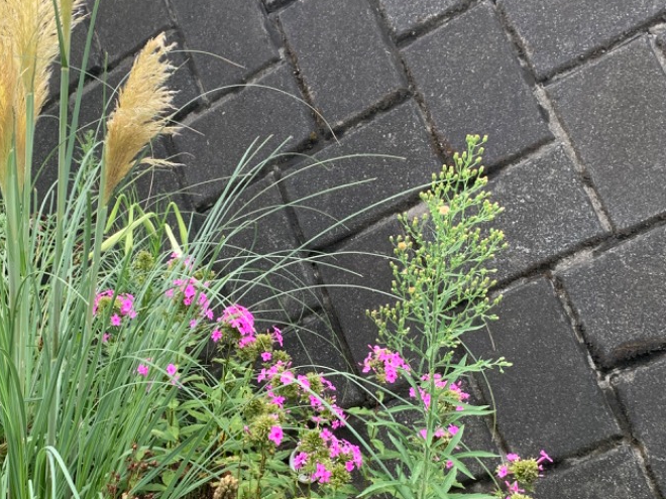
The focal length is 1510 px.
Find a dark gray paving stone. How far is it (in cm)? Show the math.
Location: (542, 377)
Endpoints: (508, 291), (570, 455)
Size in the image = sqrt((570 - 508)^2 + (455 - 291)^2) = 175 px
Actual size: about 22.2 cm
Distance = focal length * actual size / size in the image = 1510 * 22.2 / 175 = 191.6 cm
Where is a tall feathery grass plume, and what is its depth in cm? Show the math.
Location: (137, 113)
Endpoints: (105, 199), (165, 39)
Size in the image = sqrt((165 - 105)^2 + (199 - 39)^2) = 171 px
Actual size: about 17.8 cm
Distance = focal length * actual size / size in the image = 1510 * 17.8 / 171 = 157.2 cm
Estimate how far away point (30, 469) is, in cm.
154.8
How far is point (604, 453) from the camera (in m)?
1.861
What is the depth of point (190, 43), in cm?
232.8
